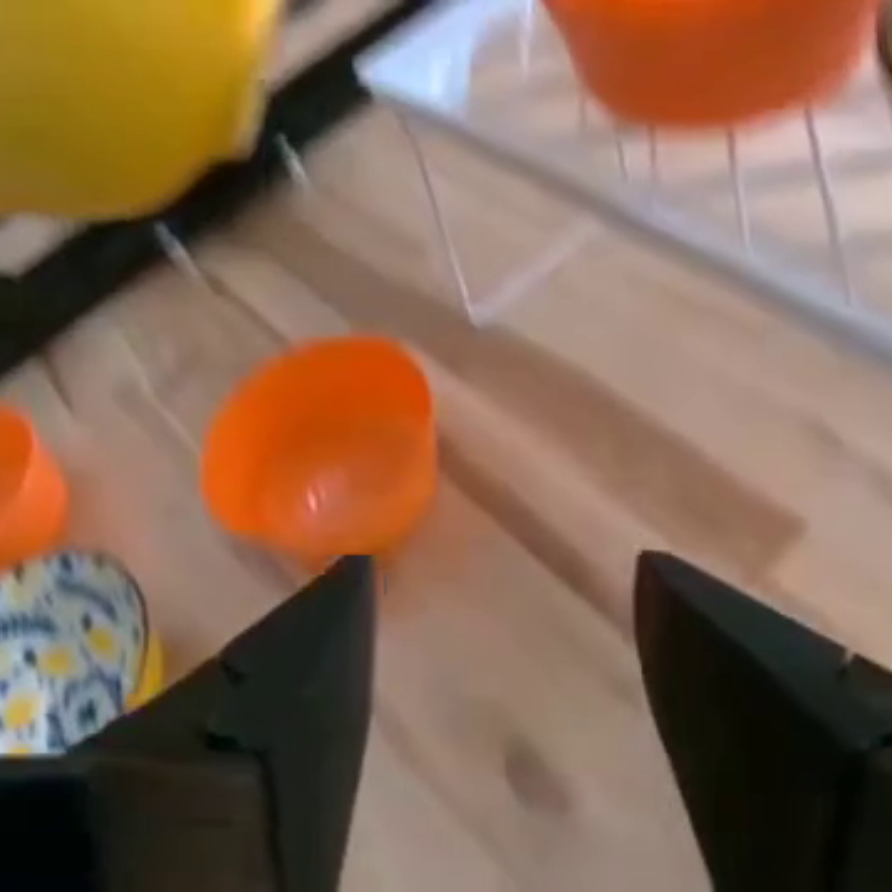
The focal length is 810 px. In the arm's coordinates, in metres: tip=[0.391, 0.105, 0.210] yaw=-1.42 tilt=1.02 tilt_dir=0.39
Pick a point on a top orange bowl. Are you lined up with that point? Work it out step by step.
Top orange bowl: at (690, 63)
Where the gripper would land, going straight down: (697, 847)
Offset right in the image ≈ 0.048 m
Offset up in the image ≈ 0.179 m
Image right, in the arm's axes = (cos(yaw), sin(yaw)) = (cos(-1.42), sin(-1.42)) = (0.150, -0.989)
Image up, in the arm's axes = (-sin(yaw), cos(yaw)) = (0.989, 0.150)
Move = offset right × image right + offset up × image up = 0.048 × (0.150, -0.989) + 0.179 × (0.989, 0.150) = (0.184, -0.021) m
New position = tip + move = (0.391, 0.105) + (0.184, -0.021) = (0.575, 0.084) m
Length of the move = √(0.184² + (-0.021)²) = 0.185 m
Lined up (within 0.02 m)? 0.185 ≥ 0.02, so no
